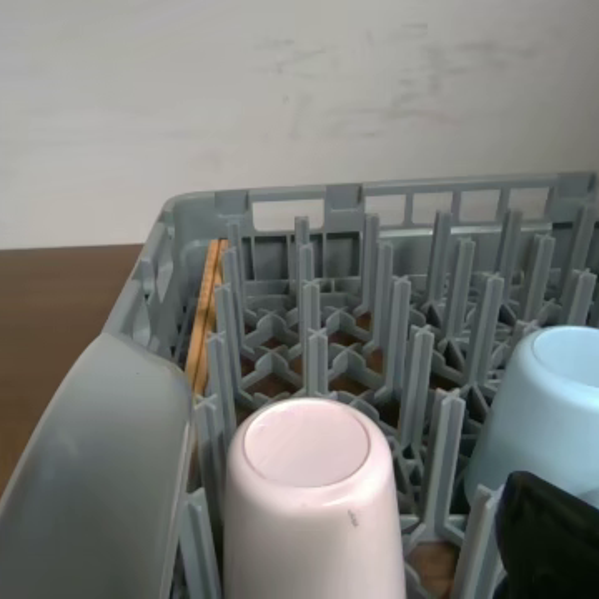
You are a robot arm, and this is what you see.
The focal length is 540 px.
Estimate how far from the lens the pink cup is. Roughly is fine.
17 centimetres

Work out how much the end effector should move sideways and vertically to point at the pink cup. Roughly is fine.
right: 2 centimetres, then down: 7 centimetres

